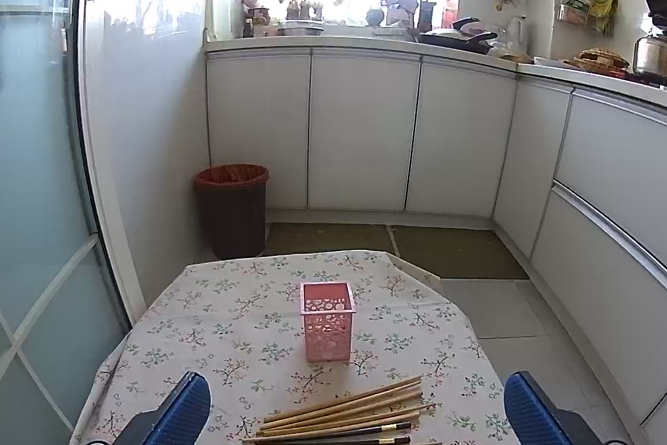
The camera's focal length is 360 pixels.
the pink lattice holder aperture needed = 6.8 cm
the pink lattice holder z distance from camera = 50.3 cm
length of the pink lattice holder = 12.0 cm
